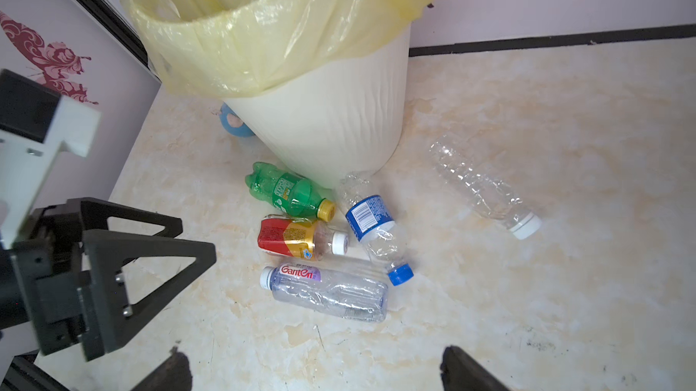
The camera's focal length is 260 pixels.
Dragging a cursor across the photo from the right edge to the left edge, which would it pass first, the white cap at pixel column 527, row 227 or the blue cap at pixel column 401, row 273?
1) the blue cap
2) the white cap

2)

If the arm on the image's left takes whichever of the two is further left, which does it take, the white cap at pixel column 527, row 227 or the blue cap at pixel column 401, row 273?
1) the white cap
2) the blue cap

2)

